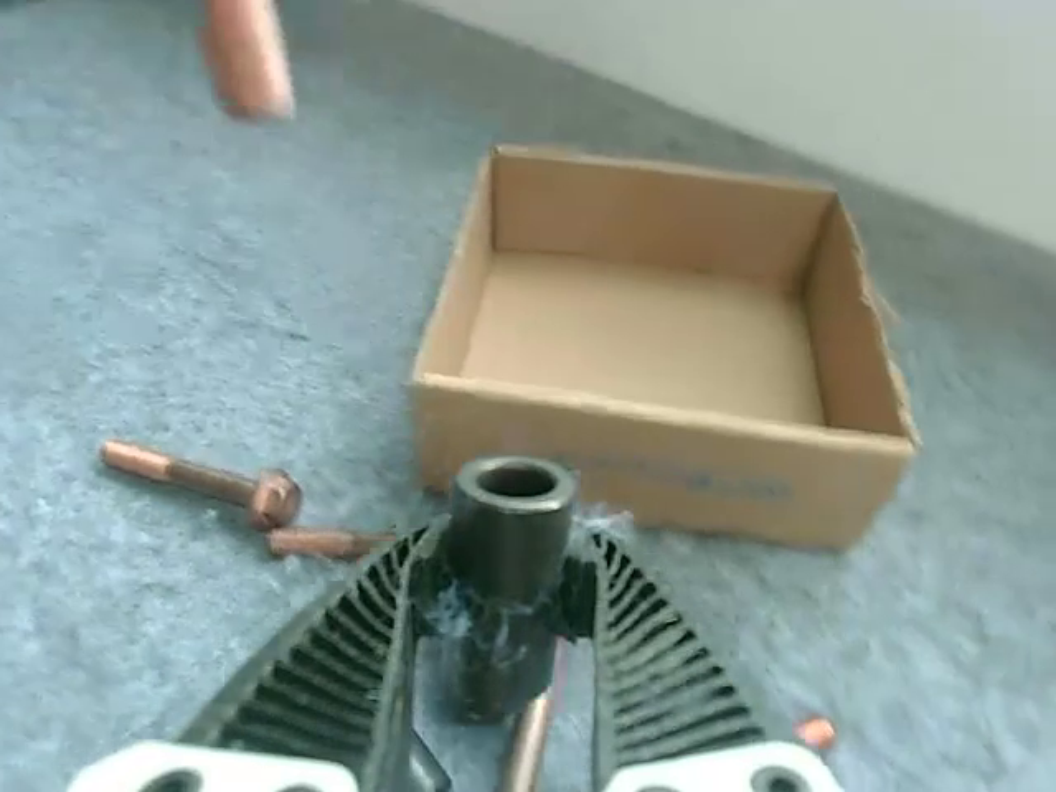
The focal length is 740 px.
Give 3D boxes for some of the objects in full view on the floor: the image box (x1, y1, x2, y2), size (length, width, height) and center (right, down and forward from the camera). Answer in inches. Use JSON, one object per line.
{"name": "copper bolt", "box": [101, 441, 302, 531], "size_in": [3.1, 0.6, 0.7], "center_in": [-4.5, 1.1, 10.2]}
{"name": "cardboard box", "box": [411, 147, 917, 546], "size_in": [6.3, 6.1, 2.2], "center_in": [2.0, -1.1, 11.5]}

